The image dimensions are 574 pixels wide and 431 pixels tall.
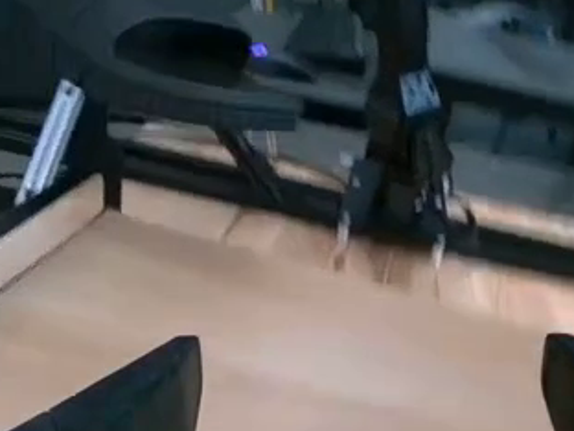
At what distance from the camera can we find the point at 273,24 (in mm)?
1360

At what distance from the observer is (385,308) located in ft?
0.985

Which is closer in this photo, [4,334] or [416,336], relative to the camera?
[4,334]

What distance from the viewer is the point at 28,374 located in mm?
222

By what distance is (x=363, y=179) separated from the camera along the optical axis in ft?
2.279

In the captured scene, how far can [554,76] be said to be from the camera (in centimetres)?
106.5

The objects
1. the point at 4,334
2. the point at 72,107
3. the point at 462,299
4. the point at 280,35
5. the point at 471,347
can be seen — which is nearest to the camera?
the point at 4,334

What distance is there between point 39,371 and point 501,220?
659 mm

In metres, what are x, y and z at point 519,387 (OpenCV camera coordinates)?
(0.105, 0.078, 0.258)

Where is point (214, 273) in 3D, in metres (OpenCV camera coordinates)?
(-0.036, 0.030, 0.304)

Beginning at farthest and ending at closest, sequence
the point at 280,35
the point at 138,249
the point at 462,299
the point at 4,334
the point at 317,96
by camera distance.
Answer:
1. the point at 280,35
2. the point at 317,96
3. the point at 462,299
4. the point at 138,249
5. the point at 4,334

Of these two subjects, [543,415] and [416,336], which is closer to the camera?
[543,415]

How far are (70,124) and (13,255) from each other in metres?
0.439

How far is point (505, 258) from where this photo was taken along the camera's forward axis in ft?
2.223

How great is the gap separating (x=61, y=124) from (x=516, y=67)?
78.8cm

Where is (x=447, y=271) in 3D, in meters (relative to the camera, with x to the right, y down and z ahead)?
(0.180, 0.063, 0.652)

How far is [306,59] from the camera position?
110.9cm

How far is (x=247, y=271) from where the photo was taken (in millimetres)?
310

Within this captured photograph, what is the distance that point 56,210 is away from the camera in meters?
0.294

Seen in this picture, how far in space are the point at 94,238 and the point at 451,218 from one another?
48.7cm

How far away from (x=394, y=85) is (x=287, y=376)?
0.421m

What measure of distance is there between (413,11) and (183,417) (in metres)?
0.533
